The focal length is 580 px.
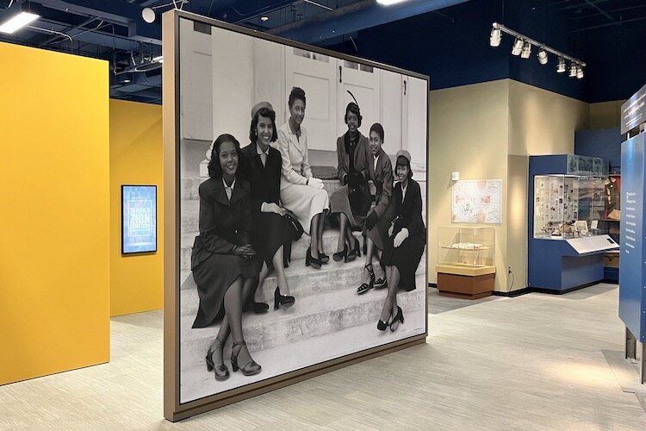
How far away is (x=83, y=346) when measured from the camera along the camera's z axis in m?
5.63

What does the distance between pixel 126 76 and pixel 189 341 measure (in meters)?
12.2

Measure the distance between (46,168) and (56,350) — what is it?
1697mm

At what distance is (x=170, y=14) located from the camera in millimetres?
4211

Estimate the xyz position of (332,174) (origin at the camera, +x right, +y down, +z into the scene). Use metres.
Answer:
(0.08, -0.38, 5.47)

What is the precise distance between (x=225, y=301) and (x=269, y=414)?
0.91 metres

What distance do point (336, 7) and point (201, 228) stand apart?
7.19 metres

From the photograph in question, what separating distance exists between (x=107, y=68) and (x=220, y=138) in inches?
83.2

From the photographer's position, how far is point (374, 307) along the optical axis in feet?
19.5

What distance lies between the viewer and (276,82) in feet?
16.2

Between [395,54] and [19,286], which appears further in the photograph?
[395,54]

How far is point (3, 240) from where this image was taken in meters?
5.13

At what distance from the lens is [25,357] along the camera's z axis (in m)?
5.26

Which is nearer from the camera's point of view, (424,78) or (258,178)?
(258,178)

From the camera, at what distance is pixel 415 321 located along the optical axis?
6.48 m

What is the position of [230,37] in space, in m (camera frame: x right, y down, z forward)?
(-0.72, -1.39, 4.55)

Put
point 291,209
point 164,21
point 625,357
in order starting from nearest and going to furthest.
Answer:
1. point 164,21
2. point 291,209
3. point 625,357

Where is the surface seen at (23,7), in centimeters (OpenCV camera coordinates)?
(-543, -378, 1059)

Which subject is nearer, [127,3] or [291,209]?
[291,209]

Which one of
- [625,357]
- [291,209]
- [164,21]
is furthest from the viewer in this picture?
[625,357]

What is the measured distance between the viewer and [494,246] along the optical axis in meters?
10.1

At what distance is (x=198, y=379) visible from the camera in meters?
4.37

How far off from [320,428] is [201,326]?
1.15 m
